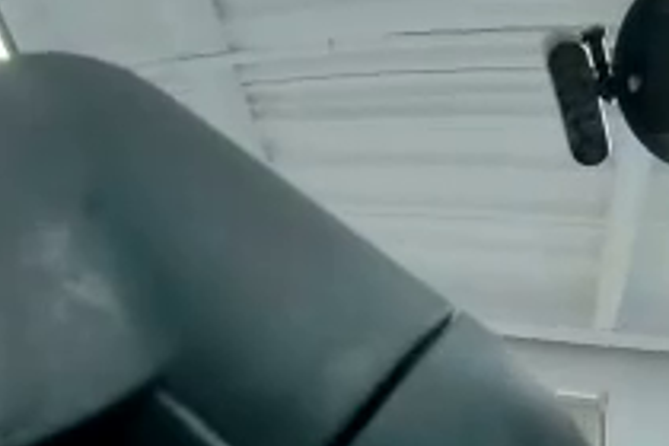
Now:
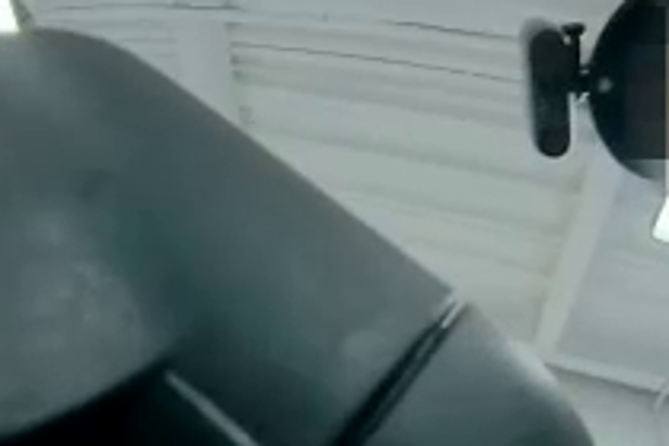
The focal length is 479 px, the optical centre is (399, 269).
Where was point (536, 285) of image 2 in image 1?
[586, 268]
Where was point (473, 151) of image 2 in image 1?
[499, 147]
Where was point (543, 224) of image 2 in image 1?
[582, 208]
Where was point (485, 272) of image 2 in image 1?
[530, 262]
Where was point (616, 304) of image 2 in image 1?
out of view
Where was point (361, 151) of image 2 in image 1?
[389, 165]
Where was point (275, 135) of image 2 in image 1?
[302, 164]
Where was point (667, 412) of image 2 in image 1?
out of view
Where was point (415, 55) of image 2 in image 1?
[426, 62]
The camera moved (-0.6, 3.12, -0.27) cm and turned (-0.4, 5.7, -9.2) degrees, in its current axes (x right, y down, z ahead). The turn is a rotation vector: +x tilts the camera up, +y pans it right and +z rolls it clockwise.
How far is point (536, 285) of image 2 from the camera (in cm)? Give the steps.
Same point in image 1: (586, 268)
Lens distortion: too large to triangulate
Depth ≈ 228.8 cm
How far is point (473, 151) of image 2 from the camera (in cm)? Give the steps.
Same point in image 1: (499, 147)
Lens distortion: small
Without the rotation = (499, 147) rotated by (0.4, -5.7, 9.2) degrees = (469, 159)
Parallax in y = 159 − 151 = 8 px, too small to triangulate
Depth ≈ 193.8 cm
